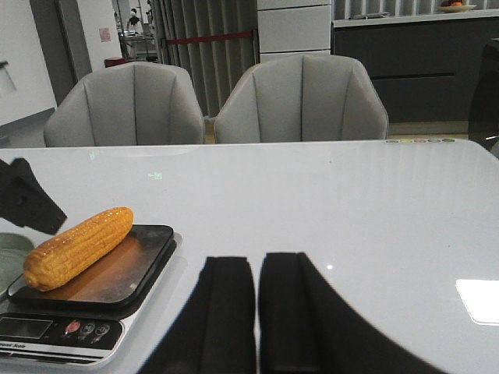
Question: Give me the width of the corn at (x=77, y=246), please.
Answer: Looks like 4.5 centimetres.

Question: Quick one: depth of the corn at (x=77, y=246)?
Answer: Around 39.2 centimetres.

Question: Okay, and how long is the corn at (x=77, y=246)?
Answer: Best guess, 13.3 centimetres.

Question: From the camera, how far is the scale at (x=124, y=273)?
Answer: Roughly 39.4 centimetres from the viewpoint.

